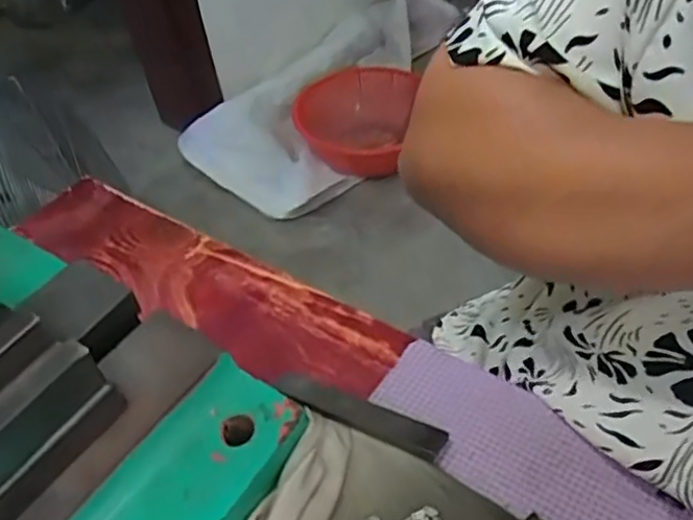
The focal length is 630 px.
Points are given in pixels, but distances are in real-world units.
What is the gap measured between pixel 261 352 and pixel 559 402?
166 millimetres

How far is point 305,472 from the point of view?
0.922 ft

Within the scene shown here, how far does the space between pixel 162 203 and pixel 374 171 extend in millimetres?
534

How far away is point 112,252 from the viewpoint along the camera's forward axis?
437mm

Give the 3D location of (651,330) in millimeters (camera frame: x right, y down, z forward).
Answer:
(128, 29, 266)

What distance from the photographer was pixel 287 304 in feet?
1.30

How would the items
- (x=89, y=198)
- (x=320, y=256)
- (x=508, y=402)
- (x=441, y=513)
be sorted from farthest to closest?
(x=320, y=256) → (x=89, y=198) → (x=508, y=402) → (x=441, y=513)

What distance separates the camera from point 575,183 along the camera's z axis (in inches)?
8.71

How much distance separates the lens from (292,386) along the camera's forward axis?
0.34 metres

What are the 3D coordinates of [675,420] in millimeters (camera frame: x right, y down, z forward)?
(142, 69, 274)

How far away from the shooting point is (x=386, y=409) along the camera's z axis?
33.0cm

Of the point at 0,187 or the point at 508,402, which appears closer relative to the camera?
the point at 508,402

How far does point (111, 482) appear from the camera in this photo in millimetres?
257

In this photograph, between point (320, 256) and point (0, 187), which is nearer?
point (0, 187)

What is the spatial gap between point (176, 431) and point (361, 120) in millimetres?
1419

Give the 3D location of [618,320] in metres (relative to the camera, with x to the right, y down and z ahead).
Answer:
(0.117, 0.026, 0.273)

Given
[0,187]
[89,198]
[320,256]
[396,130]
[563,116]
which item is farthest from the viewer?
[396,130]

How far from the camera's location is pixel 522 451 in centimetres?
31.1

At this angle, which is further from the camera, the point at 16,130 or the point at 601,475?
the point at 16,130

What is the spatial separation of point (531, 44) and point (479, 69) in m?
0.03

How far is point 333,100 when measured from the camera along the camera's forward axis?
161.5cm

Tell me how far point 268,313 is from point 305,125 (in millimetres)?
1199

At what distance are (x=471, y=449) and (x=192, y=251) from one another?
0.23m
